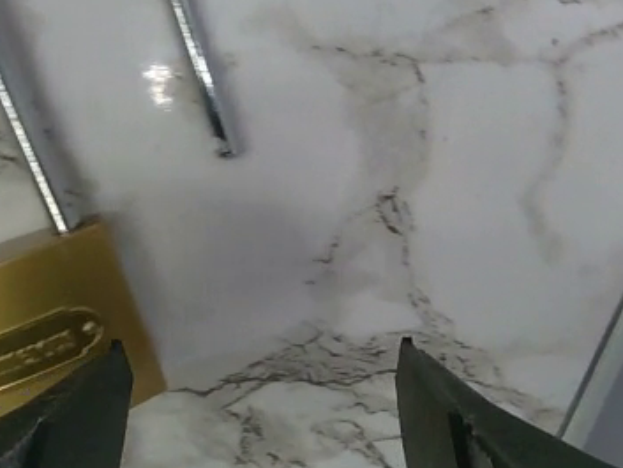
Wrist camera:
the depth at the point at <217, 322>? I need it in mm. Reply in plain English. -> In this image, the depth of the point at <217, 322> is roughly 178 mm.
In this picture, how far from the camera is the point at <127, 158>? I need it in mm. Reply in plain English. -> The range from the camera to the point at <127, 158> is 160 mm.
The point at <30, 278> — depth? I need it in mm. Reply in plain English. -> The depth of the point at <30, 278> is 146 mm.
